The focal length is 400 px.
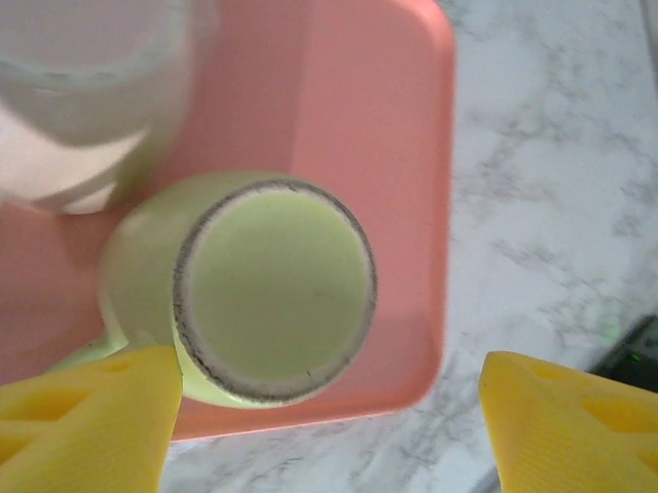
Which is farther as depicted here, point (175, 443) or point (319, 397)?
point (319, 397)

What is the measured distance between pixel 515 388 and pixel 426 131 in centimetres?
22.2

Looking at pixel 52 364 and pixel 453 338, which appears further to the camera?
pixel 453 338

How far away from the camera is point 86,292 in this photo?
16.6cm

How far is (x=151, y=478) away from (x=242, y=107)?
0.561ft

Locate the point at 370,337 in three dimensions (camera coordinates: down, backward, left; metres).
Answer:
(0.055, -0.241, -0.026)

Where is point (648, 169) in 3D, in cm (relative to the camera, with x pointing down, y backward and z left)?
(-8.7, -46.4, -37.3)

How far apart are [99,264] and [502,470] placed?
0.16 meters

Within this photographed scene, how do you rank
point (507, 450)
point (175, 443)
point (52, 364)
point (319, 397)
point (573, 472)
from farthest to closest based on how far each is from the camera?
point (319, 397)
point (175, 443)
point (52, 364)
point (507, 450)
point (573, 472)

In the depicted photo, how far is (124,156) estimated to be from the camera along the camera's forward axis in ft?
0.37

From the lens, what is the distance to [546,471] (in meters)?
0.07

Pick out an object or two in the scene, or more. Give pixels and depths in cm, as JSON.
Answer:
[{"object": "pink tray", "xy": [391, 155], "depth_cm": 25.6}, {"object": "light green mug", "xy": [272, 289], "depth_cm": 9.9}]

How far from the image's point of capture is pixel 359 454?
0.24m

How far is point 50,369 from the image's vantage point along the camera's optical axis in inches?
6.15

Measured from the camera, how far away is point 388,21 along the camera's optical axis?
259 millimetres

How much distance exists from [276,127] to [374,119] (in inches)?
2.70

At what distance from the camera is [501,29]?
328 millimetres

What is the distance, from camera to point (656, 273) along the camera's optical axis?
1.515ft
